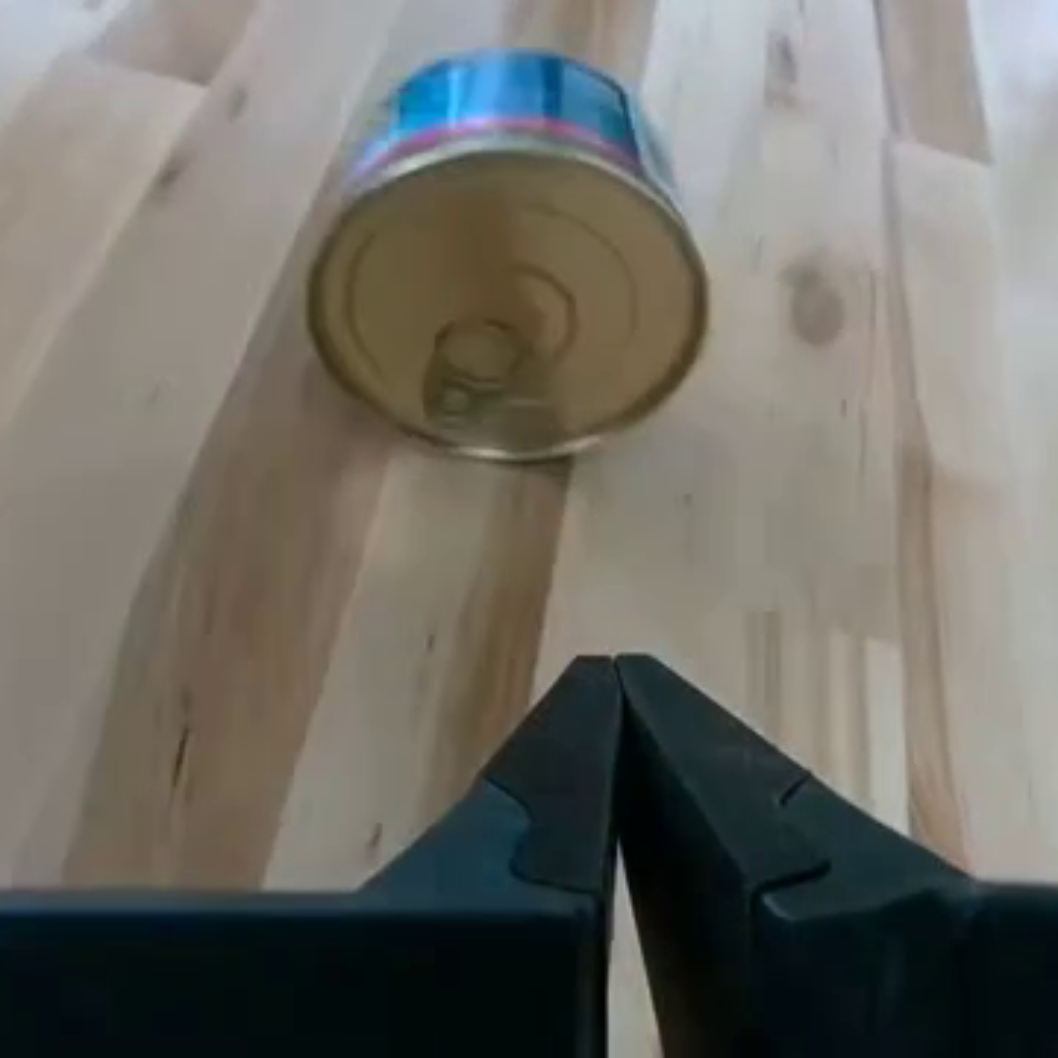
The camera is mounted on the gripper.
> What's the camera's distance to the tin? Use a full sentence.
From where the picture was taken, the tin is about 20.0cm away.
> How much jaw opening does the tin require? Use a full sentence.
The estimated width of the tin is 8.0cm.
